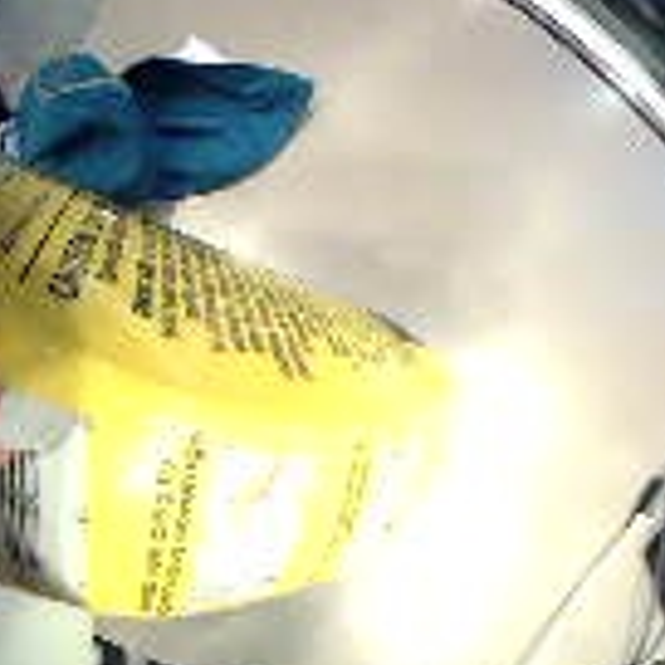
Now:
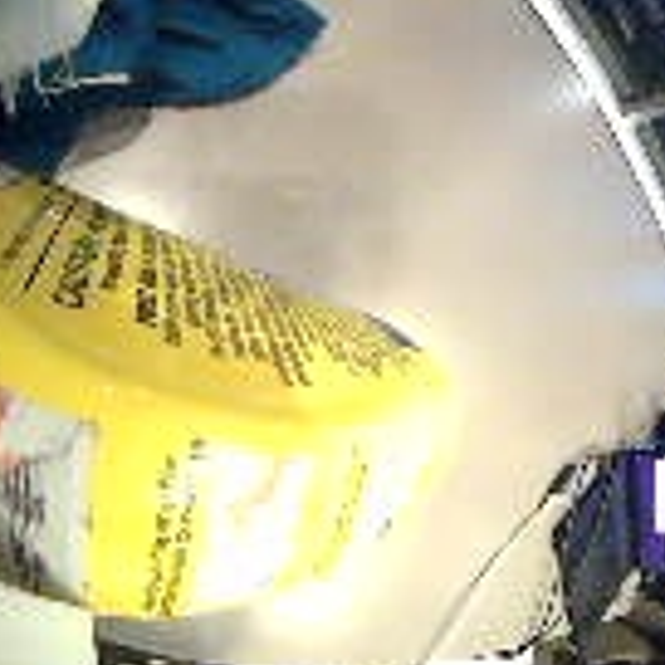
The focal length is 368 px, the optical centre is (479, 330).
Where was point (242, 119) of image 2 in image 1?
[263, 194]
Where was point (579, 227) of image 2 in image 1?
[634, 225]
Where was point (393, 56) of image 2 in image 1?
[401, 99]
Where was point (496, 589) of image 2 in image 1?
[585, 617]
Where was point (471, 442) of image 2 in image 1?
[543, 468]
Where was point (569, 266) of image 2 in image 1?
[630, 268]
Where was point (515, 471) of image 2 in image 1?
[596, 493]
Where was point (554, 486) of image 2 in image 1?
[642, 504]
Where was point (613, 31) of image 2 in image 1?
[636, 18]
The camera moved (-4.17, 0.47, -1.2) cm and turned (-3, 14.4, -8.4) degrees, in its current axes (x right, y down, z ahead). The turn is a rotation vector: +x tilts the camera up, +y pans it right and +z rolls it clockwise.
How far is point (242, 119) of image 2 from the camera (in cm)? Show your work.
Match in image 1: (263, 194)
Lens distortion: too large to triangulate
Estimated depth ~ 23.7 cm
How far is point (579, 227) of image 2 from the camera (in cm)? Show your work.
Match in image 1: (634, 225)
Lens distortion: too large to triangulate
Estimated depth ~ 61.3 cm
